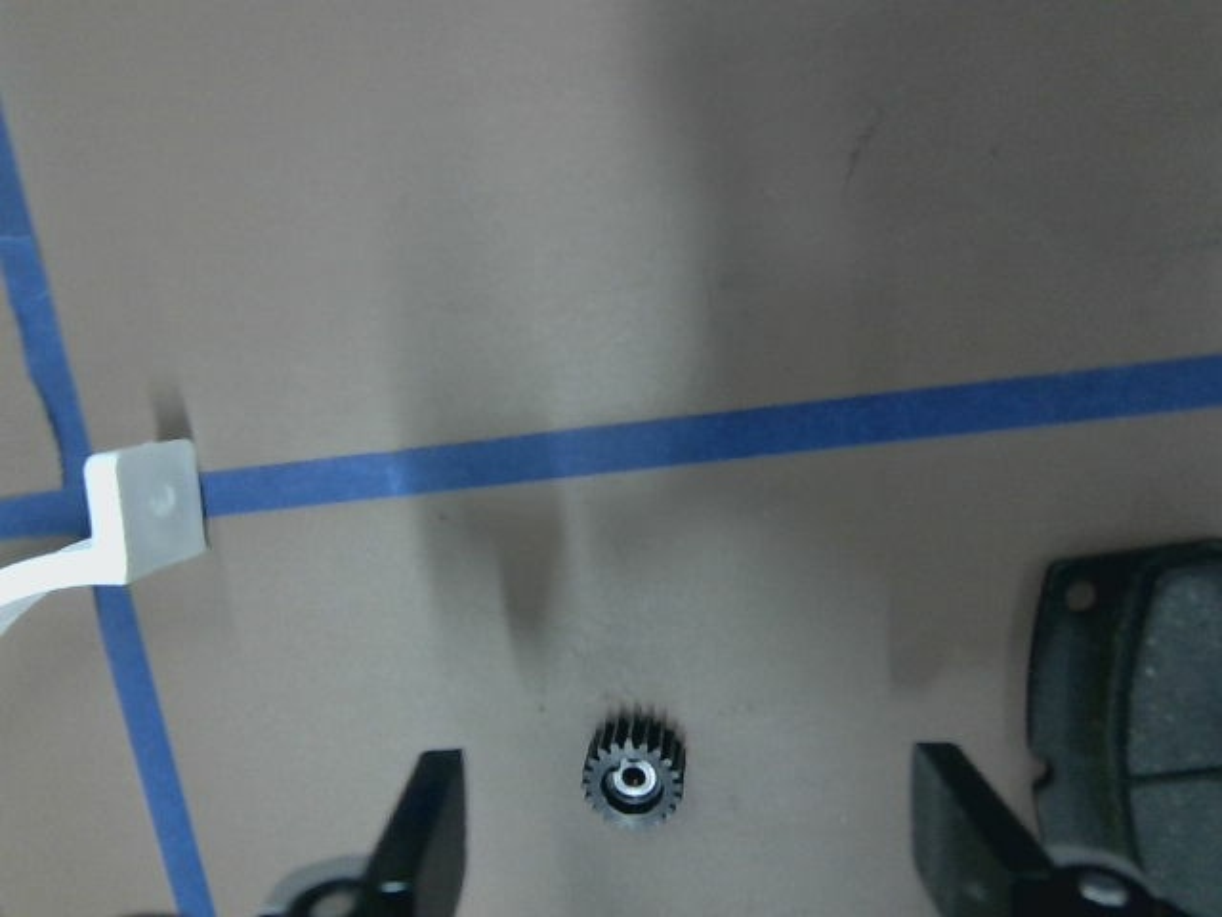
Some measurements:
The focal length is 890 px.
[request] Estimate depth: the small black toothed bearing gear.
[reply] I'd estimate 18.6 cm.
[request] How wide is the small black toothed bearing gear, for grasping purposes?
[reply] Best guess: 2.1 cm.
